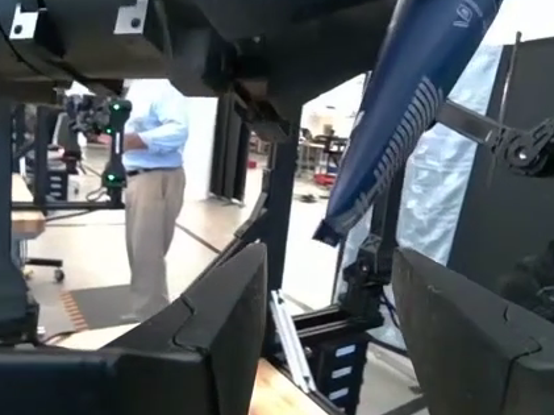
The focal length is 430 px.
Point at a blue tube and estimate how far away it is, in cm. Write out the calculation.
Pixel: (444, 15)
Endpoints: (372, 73), (437, 109)
Size in the image = √((437 - 372)² + (109 - 73)²) = 74 px
Real size ≈ 2.2 cm
Depth = focal length · real size / size in the image = 430 · 2.2 / 74 = 12.8 cm
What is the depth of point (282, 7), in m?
0.12
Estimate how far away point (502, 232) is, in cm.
197.3
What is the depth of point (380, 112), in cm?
12.0
